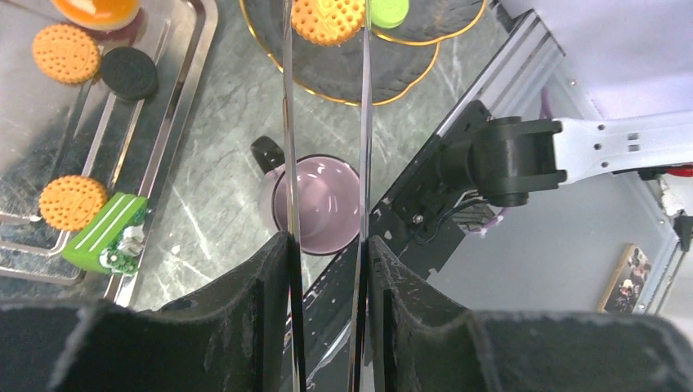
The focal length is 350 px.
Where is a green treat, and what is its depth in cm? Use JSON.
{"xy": [100, 234], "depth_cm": 28.7}
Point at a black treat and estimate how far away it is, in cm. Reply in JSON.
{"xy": [128, 69], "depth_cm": 31.8}
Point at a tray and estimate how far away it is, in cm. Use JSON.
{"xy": [75, 131], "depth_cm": 31.2}
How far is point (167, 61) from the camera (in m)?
0.342
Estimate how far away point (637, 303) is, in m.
0.617
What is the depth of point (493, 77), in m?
0.503
